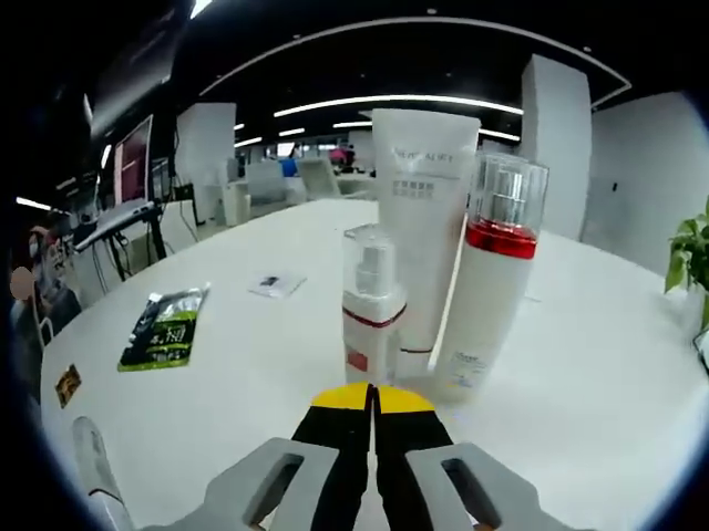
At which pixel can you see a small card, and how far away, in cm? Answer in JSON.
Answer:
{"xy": [275, 284], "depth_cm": 30.3}

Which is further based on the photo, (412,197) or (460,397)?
(460,397)

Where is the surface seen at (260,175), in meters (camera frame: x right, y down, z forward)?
(-1.232, -1.165, 2.295)

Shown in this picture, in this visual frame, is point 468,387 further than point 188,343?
No

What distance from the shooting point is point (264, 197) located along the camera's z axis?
2288 millimetres

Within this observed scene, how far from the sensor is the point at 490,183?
99mm

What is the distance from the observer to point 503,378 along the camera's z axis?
0.548 ft

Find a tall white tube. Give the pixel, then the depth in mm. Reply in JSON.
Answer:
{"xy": [422, 221], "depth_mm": 117}

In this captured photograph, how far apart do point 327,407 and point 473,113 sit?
16.572ft

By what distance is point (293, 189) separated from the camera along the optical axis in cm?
232.6

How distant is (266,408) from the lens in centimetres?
14.2

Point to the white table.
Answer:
(576, 366)

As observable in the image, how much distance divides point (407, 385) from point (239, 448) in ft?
0.440

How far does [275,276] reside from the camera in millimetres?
328

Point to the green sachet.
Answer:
(166,326)

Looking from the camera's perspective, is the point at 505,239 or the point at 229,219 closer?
the point at 505,239

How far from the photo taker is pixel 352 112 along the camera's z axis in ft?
13.009

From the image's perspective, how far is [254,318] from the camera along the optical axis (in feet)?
0.778

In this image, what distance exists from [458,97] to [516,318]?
459.1 cm

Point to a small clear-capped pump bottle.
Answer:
[372,314]

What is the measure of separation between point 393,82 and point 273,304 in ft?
14.950

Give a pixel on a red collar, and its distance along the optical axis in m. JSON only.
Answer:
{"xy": [501, 240], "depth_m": 0.096}

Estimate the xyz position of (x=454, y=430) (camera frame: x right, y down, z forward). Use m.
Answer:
(0.060, 0.107, 0.130)
